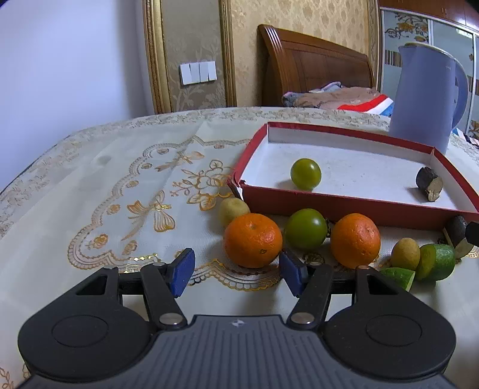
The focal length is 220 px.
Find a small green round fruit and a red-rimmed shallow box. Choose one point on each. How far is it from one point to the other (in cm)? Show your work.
Small green round fruit: at (232, 207), depth ≈ 19.2 cm
Red-rimmed shallow box: at (368, 171), depth ≈ 27.5 cm
Difference in the image plane ≈ 19.4 cm
Depth difference = 27.5 − 19.2 = 8.3 cm
Distance = √(difference in the image plane² + depth difference²) = √(19.4² + 8.3²) = 21.1 cm
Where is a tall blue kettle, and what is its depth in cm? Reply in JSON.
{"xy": [416, 119], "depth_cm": 31.0}
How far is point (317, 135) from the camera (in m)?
0.334
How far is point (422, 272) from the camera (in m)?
0.125
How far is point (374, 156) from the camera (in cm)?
31.0
